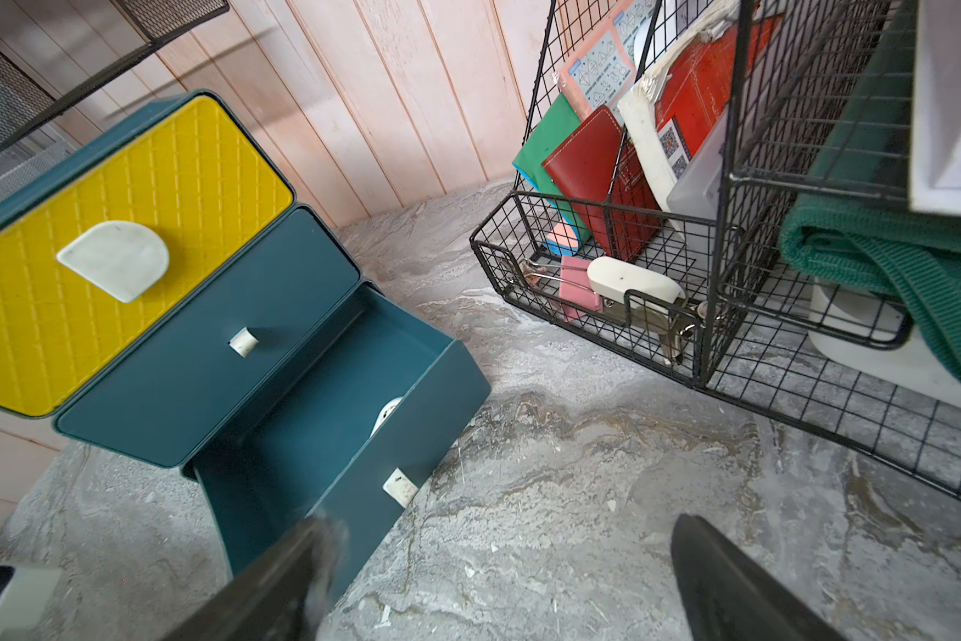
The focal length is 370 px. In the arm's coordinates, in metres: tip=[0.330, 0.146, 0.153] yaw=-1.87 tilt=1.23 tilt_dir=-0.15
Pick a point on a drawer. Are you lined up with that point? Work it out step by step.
Drawer: pixel (155, 406)
Going straight down, the gripper lands at: (609, 609)
Offset right in the image: about -0.250 m
Offset up in the image: about 0.094 m
Image right, in the arm's axes = (cos(yaw), sin(yaw)) = (cos(-1.87), sin(-1.87)) = (-0.295, -0.956)
Image up, in the arm's axes = (-sin(yaw), cos(yaw)) = (0.956, -0.295)
Move = offset right * image right + offset up * image up = -0.250 * (-0.295, -0.956) + 0.094 * (0.956, -0.295) = (0.164, 0.211) m
Goal = tip + move = (0.330, 0.146) + (0.164, 0.211) = (0.494, 0.357) m
Length of the move = sqrt(0.164^2 + 0.211^2) = 0.267 m
Lined up (within 0.02 m)? 0.267 >= 0.02, so no
